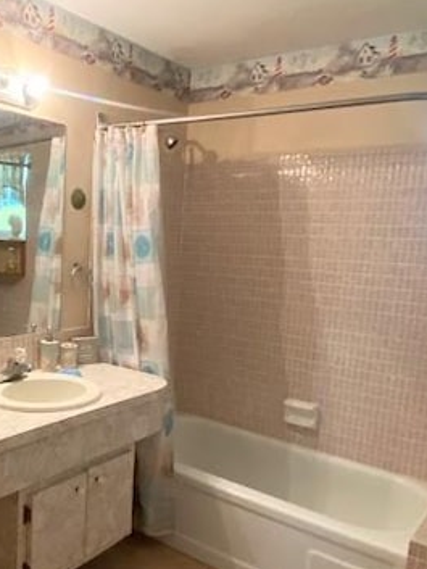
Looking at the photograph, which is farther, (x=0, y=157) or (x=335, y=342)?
(x=335, y=342)

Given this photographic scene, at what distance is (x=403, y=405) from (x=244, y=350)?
0.80 m

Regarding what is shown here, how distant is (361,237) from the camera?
2756mm

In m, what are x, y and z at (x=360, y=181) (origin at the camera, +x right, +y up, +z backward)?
(0.63, 0.45, -2.76)

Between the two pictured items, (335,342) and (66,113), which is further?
(335,342)

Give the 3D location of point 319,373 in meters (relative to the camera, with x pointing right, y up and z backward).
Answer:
(0.49, -0.45, -2.85)

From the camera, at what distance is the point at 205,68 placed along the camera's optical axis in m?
3.14

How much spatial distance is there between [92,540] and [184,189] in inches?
76.8

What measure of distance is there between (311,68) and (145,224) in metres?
1.15

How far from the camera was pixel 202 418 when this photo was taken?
3.14 meters

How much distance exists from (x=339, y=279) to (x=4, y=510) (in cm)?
185

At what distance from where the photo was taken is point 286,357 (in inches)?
116

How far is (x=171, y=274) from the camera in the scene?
10.5ft

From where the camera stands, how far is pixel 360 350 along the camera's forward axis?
2766 millimetres

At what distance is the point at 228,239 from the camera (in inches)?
121

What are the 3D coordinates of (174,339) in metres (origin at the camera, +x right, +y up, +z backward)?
(-0.25, -0.33, -3.24)

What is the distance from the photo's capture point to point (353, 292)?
109 inches

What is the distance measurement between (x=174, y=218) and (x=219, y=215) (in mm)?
259

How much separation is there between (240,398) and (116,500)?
1.17m

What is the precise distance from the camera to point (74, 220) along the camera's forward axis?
2499mm

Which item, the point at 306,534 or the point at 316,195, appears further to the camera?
the point at 316,195

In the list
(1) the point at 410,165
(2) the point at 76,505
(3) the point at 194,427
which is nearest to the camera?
(2) the point at 76,505

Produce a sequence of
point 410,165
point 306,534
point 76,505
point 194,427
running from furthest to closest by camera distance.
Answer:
point 194,427 → point 410,165 → point 306,534 → point 76,505
